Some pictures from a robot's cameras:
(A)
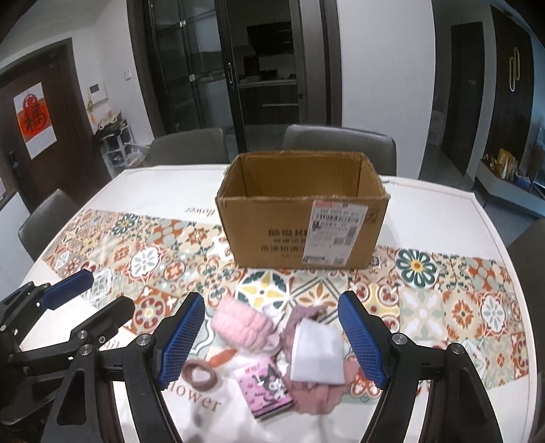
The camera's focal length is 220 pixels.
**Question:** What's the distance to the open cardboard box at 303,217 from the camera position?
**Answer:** 288 mm.

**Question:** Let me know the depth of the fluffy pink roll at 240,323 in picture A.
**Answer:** 244 mm.

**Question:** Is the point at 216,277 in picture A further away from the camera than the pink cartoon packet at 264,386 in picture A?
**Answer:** Yes.

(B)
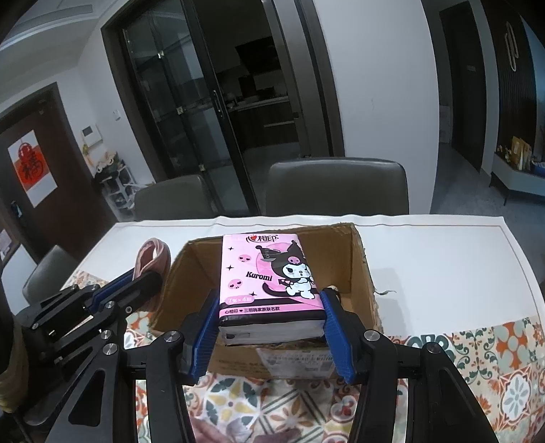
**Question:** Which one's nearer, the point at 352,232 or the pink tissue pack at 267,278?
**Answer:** The pink tissue pack at 267,278.

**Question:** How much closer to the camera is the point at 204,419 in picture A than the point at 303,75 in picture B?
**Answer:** 945 mm.

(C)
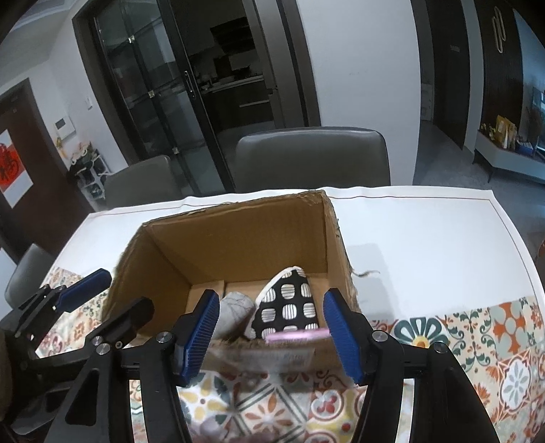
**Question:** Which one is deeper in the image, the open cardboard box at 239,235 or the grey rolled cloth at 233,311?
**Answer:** The open cardboard box.

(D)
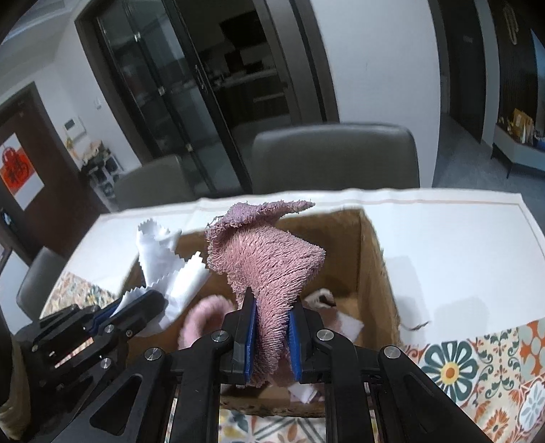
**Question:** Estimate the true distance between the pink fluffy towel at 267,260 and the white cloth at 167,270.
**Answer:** 85 mm.

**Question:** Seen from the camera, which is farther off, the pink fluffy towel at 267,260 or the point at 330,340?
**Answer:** The pink fluffy towel at 267,260.

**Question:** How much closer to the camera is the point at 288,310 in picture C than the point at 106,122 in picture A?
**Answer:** 1250 mm.

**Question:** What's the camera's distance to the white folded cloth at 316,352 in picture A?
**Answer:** 231 mm.

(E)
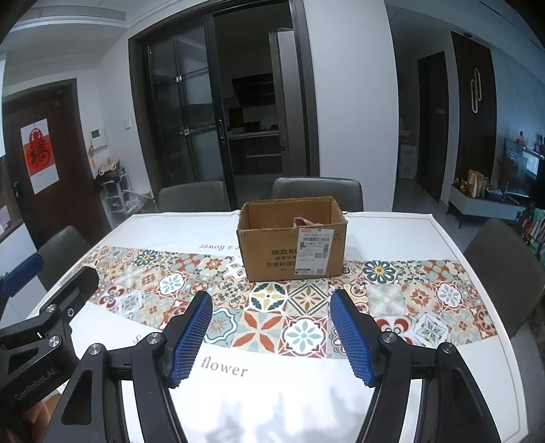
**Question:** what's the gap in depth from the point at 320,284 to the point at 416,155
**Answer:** 2494 mm.

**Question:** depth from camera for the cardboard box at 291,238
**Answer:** 458 mm.

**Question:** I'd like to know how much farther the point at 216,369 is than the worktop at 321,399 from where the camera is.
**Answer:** 63 mm.

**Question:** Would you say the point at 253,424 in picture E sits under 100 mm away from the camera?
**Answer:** No.

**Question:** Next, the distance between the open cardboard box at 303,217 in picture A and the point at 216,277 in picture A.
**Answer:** 194 mm.

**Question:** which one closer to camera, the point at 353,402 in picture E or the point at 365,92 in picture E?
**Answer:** The point at 353,402 in picture E.

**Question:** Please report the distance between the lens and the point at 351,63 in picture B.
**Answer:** 864 mm.

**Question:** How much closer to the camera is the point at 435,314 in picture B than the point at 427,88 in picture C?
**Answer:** 1856 mm.

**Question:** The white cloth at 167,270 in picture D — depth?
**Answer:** 147 mm.

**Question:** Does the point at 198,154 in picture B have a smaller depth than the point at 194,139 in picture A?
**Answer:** No.

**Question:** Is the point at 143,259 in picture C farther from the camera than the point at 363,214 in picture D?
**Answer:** Yes.

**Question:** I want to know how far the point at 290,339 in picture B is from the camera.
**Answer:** 102 mm.

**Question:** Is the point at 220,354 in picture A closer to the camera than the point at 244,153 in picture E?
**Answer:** Yes.

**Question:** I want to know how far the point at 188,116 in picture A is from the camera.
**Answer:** 1619 mm.

